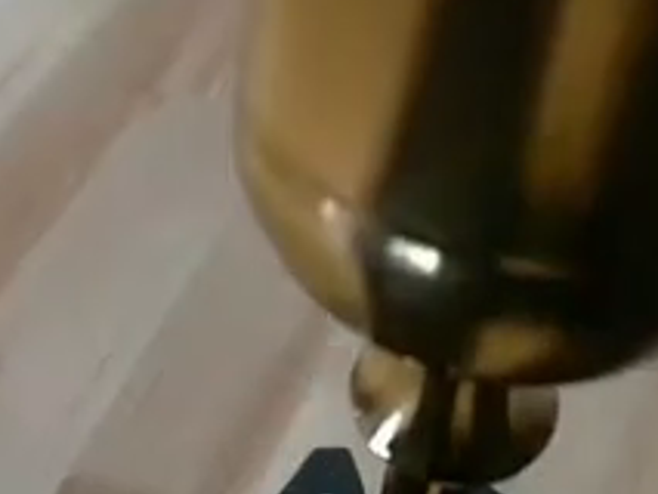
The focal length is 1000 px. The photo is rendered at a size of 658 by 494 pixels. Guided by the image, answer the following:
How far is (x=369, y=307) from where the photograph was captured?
0.069m

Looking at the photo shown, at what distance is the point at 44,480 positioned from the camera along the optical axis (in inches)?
9.43

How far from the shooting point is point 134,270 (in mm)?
288

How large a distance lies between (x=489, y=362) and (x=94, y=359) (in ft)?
0.695

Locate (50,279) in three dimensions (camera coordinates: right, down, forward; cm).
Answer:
(-7.9, 0.9, 28.2)

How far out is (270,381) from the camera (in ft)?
0.879

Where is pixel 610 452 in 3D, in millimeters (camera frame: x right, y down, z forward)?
(75, 55, 266)

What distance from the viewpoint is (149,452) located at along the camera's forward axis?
24.8cm

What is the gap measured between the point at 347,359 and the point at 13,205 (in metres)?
0.111

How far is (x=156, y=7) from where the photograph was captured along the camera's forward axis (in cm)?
37.1

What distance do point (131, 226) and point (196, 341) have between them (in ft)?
0.152

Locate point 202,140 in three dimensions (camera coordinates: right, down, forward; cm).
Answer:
(-4.2, -3.4, 32.7)

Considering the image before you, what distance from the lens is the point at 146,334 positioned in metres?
0.273

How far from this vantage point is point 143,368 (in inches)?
10.45

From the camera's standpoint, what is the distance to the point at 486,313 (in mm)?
66
